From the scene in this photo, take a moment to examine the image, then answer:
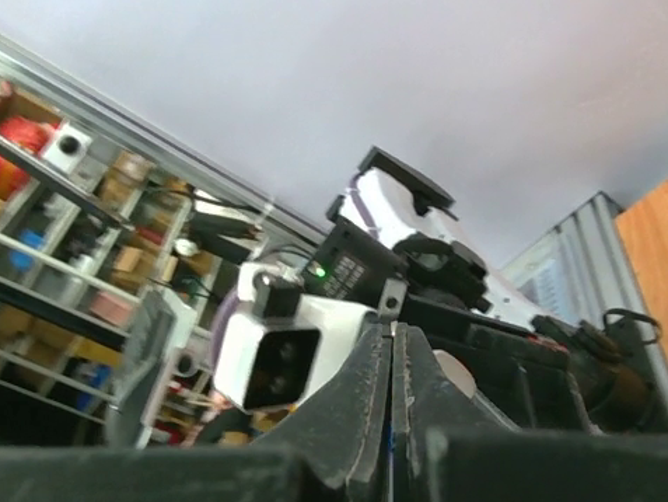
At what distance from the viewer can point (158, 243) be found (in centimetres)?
419.1

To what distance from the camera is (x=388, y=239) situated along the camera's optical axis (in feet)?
1.648

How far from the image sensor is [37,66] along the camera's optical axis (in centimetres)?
73.1

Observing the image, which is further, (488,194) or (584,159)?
(488,194)

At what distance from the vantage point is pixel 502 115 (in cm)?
70.7

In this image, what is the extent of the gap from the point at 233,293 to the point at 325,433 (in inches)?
8.55

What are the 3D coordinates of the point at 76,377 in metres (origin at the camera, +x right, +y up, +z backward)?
(-1.729, -0.861, -4.219)

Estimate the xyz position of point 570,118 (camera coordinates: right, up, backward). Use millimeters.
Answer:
(283, 158, -696)

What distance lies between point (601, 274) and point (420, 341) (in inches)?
24.92

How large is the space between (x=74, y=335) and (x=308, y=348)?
169.81 inches

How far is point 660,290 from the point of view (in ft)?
1.963

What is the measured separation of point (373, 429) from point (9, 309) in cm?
459.2

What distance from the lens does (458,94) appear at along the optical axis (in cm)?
69.6

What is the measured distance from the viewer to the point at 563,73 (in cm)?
66.0

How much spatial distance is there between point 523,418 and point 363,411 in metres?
0.171

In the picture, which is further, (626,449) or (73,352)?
(73,352)

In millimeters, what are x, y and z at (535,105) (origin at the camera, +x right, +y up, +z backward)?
(239, 171, -693)

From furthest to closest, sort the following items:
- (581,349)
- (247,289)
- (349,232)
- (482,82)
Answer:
(482,82) > (581,349) > (349,232) > (247,289)

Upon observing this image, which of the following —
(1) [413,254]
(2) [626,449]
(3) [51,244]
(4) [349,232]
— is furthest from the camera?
(3) [51,244]

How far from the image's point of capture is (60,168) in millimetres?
745

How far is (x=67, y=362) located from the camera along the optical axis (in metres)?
4.215

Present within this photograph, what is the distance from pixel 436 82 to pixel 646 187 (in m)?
0.311

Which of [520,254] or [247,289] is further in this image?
[520,254]
